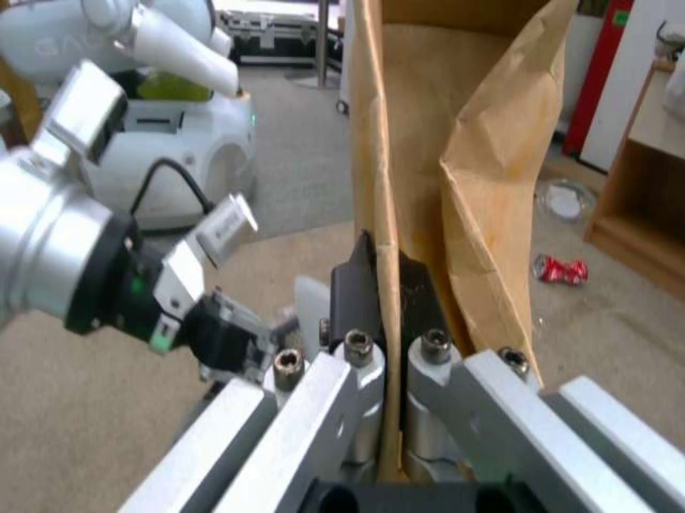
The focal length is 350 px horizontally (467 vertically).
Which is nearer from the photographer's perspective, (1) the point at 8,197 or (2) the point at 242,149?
(1) the point at 8,197

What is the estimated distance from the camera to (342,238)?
1066mm

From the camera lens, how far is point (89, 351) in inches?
26.90

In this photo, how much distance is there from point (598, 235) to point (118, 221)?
1.365m

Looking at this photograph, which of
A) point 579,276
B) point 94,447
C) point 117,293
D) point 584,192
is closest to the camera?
point 117,293

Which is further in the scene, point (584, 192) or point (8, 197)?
point (584, 192)

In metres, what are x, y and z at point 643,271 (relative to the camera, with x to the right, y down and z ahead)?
(0.915, 0.033, 1.048)

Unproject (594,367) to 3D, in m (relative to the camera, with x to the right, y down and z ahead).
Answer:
(0.567, 0.187, 0.779)

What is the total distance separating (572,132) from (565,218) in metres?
0.789

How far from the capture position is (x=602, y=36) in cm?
167.2

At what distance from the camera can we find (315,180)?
52.83 inches

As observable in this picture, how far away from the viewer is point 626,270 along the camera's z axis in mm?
1068

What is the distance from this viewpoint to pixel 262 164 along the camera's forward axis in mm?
1408

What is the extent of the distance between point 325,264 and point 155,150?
0.504 m

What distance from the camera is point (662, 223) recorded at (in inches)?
44.75

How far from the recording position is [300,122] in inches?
72.24

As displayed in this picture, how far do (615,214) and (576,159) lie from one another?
2.413 ft

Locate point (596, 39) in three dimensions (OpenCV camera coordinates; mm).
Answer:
(1275, -824, 1736)

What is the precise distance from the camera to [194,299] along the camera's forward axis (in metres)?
0.237

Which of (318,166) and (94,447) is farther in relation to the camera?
(318,166)

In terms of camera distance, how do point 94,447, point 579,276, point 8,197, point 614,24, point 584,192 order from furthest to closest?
point 614,24, point 584,192, point 579,276, point 94,447, point 8,197

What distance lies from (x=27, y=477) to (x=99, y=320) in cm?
48.2

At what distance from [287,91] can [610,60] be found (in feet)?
5.742
